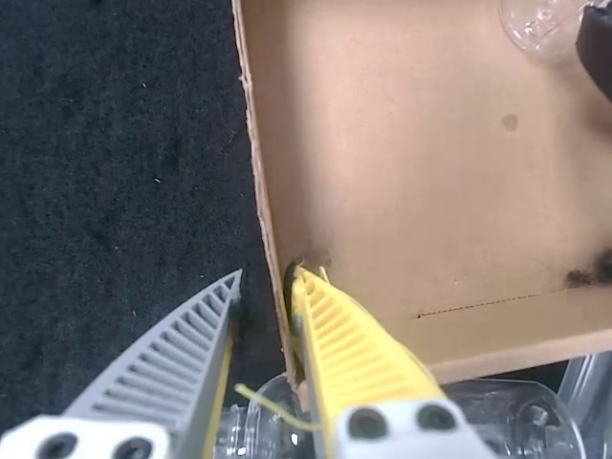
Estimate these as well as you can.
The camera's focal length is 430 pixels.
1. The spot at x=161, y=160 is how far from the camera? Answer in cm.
16.0
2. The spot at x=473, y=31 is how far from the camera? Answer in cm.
17.1
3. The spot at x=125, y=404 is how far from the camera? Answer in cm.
8.1
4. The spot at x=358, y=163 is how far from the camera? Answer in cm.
15.9
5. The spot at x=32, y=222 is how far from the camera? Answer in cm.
15.5
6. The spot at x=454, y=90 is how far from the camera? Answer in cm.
16.5
